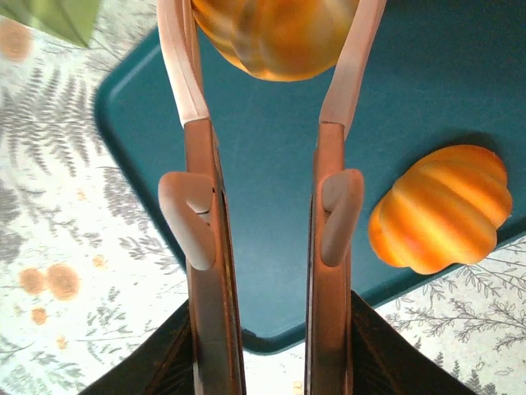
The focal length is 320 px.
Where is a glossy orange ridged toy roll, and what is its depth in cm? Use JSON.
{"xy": [271, 33], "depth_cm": 11.8}
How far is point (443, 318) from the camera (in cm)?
23.7
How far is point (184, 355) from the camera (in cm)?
7.6
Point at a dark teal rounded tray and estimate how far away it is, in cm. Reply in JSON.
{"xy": [411, 74], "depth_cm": 21.5}
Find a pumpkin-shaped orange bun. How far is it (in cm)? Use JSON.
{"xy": [440, 210], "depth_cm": 18.0}
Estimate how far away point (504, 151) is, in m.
0.21
